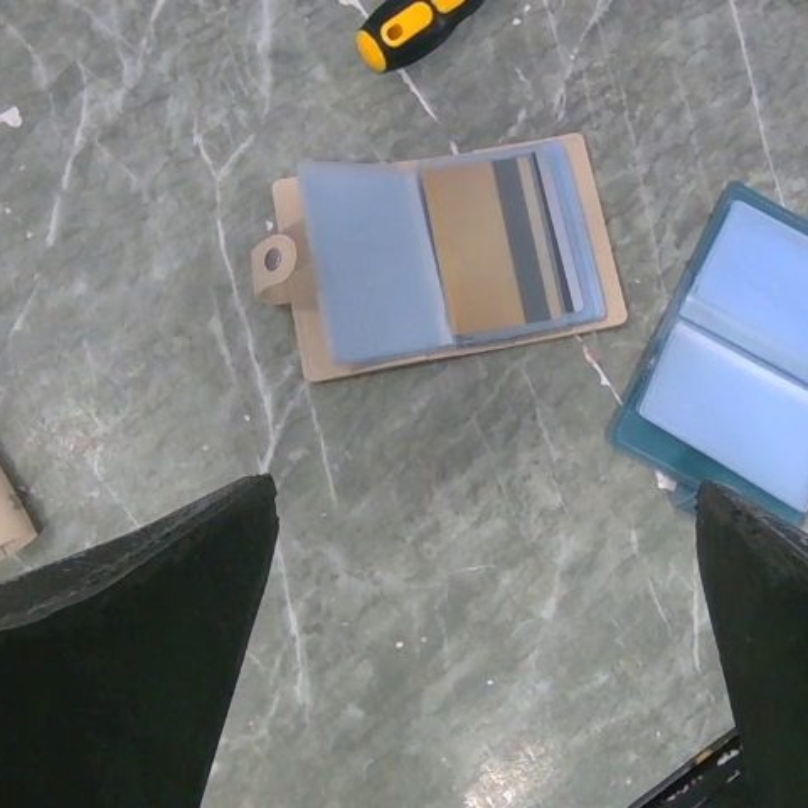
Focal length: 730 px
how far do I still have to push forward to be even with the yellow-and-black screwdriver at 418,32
Estimated 11.3 inches.
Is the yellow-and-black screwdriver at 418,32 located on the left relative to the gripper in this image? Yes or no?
Yes
